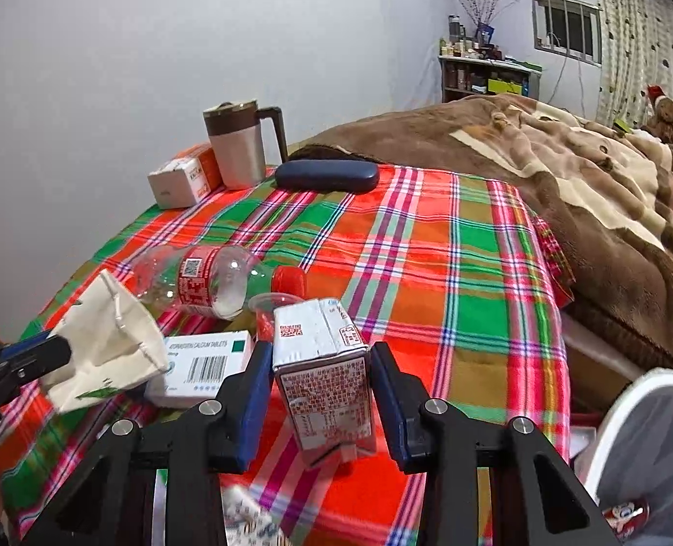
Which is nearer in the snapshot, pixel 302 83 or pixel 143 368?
pixel 143 368

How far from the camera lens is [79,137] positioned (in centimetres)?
59.7

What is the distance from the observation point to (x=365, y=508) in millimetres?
125

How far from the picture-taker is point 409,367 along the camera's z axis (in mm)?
191

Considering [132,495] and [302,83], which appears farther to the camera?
[302,83]

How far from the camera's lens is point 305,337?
11.7 cm

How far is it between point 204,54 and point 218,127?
73.9cm

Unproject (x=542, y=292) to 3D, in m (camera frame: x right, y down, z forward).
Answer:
(0.184, 0.017, 0.221)

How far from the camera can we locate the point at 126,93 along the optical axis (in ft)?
2.132

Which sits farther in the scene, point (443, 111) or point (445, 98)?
point (445, 98)

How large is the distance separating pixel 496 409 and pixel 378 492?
8.9cm

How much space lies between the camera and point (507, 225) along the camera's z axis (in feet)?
0.986

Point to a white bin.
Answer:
(657, 460)

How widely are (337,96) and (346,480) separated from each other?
1.508 meters

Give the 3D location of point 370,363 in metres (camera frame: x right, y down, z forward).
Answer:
(0.013, 0.034, 0.111)

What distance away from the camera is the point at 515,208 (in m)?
0.323

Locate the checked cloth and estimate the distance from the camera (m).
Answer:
[423,270], 0.260 m

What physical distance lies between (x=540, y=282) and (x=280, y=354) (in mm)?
241

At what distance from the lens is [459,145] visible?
0.546 metres
